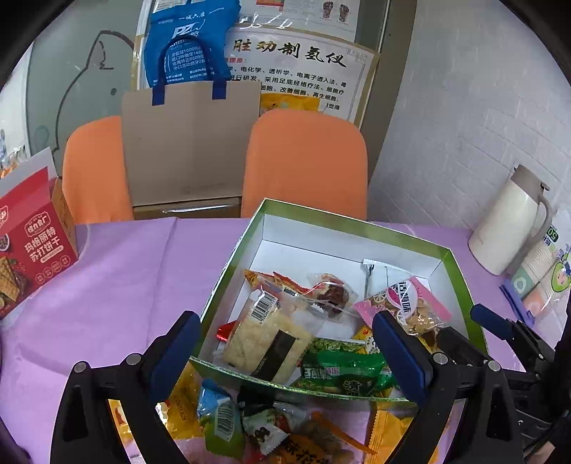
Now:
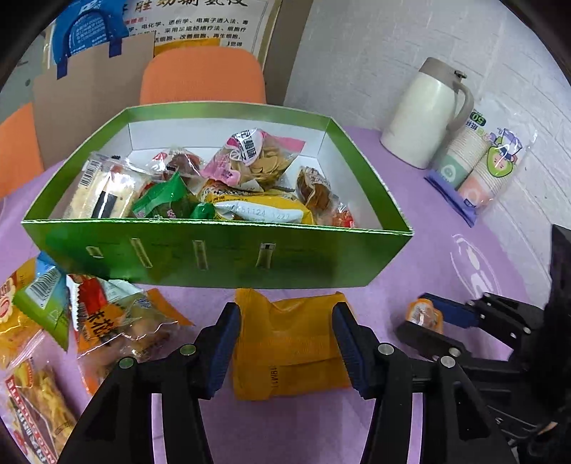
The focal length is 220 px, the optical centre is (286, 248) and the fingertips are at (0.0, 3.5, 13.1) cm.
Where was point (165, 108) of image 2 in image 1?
[303, 211]
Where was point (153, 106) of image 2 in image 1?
[290, 205]
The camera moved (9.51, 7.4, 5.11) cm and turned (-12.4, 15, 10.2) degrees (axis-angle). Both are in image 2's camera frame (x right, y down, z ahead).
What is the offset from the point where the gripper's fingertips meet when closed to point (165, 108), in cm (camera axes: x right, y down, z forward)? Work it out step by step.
In image 1: (303, 211)
Lens distortion: too large to triangulate
Depth ≈ 19.5 cm
Right of the camera ≈ -14.5 cm
Down from the camera ≈ -16.8 cm
Offset = (right, down, depth) - fingertips = (-14.5, -16.8, 19.5) - (0.0, 3.5, 13.1) = (-14.5, -20.3, 6.4) cm
Between the fingers? no
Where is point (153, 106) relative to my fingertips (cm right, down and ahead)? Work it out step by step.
In image 1: (290, 205)
Lens distortion: too large to triangulate
Depth ≈ 18.7 cm
Right of the camera ≈ -16.0 cm
Down from the camera ≈ -17.1 cm
Offset = (right, down, depth) - fingertips = (-16.0, -17.1, 18.7) - (0.0, 3.5, 13.1) = (-16.0, -20.6, 5.6) cm
Between the fingers? no
